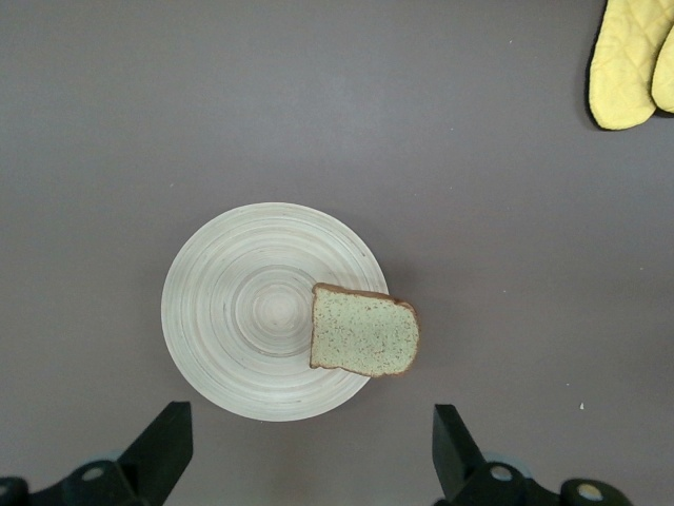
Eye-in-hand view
* **sensor-to-spot at pixel (507, 414) distance:** 0.609 m
* **camera-to-spot at pixel (507, 312) distance:** 0.579 m
* **depth to the spot at pixel (449, 424):** 0.131 m
